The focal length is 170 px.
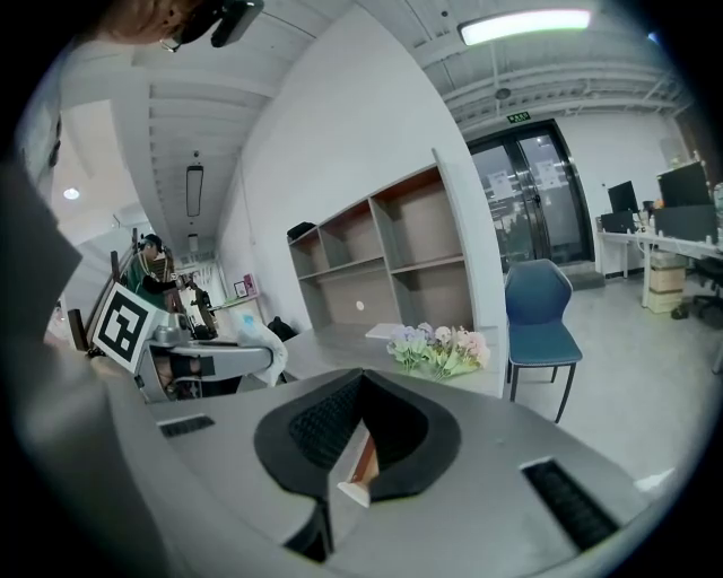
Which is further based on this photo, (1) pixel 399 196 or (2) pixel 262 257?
(2) pixel 262 257

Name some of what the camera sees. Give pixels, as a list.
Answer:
- blue chair (540, 312)

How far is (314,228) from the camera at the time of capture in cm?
77.0

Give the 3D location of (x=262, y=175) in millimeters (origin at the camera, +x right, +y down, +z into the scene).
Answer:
(-884, -956, 1223)

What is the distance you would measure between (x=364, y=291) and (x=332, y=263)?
0.213 metres

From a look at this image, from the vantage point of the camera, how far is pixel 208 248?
11.088 feet

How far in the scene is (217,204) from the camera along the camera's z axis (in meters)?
2.436

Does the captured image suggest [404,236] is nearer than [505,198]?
Yes

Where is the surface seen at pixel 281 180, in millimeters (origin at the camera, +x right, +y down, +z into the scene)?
(-582, -747, 1045)

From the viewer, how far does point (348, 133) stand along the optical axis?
2.108ft

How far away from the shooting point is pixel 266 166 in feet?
3.801

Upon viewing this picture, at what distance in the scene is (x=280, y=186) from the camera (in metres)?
1.073

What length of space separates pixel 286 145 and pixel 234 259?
2194 mm

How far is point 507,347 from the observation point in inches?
28.45

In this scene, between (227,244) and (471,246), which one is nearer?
(471,246)

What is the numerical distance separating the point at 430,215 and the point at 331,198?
0.510 meters

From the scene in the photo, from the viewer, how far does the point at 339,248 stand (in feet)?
2.723

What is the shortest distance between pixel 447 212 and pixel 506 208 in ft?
9.039
